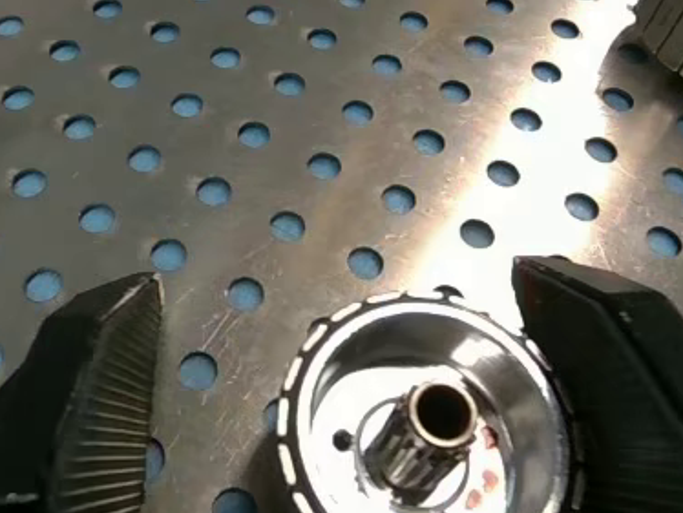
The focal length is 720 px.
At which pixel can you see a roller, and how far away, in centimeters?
[426, 442], 9.0 centimeters

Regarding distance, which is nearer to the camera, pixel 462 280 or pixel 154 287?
pixel 154 287

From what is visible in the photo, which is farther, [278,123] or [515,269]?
[278,123]

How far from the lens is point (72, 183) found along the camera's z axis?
0.429 ft

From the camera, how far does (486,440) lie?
0.103 m

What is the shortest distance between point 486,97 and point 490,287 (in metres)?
0.047

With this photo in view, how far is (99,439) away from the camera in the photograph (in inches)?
3.14

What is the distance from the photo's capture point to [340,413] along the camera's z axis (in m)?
0.103

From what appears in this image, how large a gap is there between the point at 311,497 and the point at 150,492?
0.031 m

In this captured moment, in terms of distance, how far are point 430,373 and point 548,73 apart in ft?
0.288

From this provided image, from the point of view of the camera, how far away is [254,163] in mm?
139

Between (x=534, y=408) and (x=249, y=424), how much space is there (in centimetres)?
4.2

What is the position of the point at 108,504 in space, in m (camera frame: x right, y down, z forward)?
(-0.027, 0.029, 0.083)

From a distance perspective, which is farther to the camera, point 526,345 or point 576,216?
point 576,216

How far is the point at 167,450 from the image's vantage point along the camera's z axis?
0.108 metres

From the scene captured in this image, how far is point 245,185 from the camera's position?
13.6cm

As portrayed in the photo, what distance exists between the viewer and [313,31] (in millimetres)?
161

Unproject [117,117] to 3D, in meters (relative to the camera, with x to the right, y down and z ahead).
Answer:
(-0.045, -0.028, 0.140)
